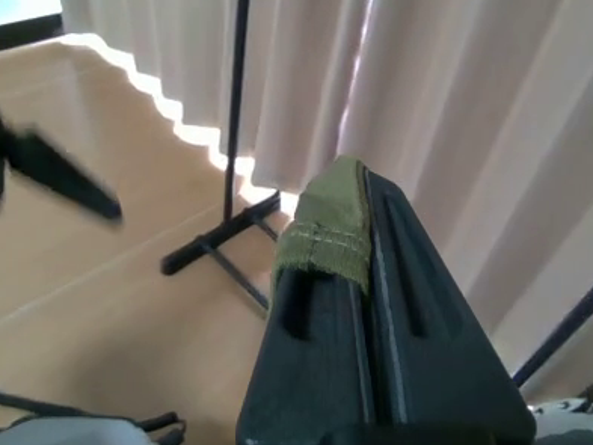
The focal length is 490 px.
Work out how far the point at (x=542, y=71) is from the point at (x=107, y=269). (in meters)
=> Approximately 1.029 meters.
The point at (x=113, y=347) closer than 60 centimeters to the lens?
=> No
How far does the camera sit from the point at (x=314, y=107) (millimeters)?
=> It's roughly 1196 millimeters from the lens.
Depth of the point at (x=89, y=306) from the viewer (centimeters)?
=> Close to 115.0 centimeters.
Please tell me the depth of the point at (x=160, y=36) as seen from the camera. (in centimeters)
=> The camera is 150.0 centimeters from the point at (x=160, y=36).
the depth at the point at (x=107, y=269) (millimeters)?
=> About 1221 millimeters from the camera.
